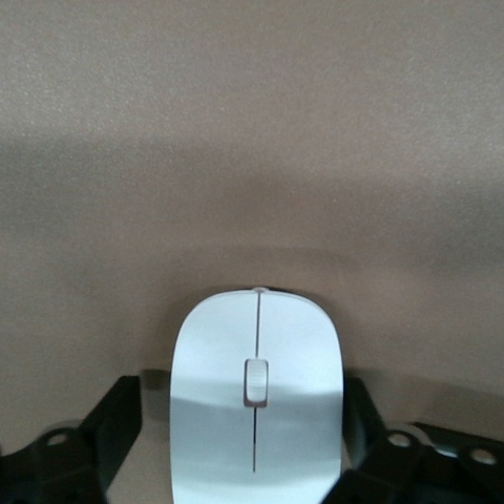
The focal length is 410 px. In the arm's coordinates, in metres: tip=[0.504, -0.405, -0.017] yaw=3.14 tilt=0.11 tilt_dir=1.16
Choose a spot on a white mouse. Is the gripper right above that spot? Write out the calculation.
White mouse: at (256, 395)
Going straight down, the gripper lands at: (241, 410)
Offset right in the picture ≈ 0.009 m
Offset up in the picture ≈ 0.024 m
Picture right, in the arm's axes = (cos(yaw), sin(yaw)) = (cos(3.14), sin(3.14)) = (-1.000, 0.002)
Picture up, in the arm's axes = (-sin(yaw), cos(yaw)) = (-0.002, -1.000)
Move = offset right * picture right + offset up * picture up = 0.009 * (-1.000, 0.002) + 0.024 * (-0.002, -1.000) = (-0.009, -0.024) m
Target = tip + move = (0.504, -0.405) + (-0.009, -0.024) = (0.495, -0.429) m
Distance to move = sqrt((-0.009)^2 + (-0.024)^2) = 0.026 m
Lined up (within 0.02 m)? 0.026 >= 0.02, so no
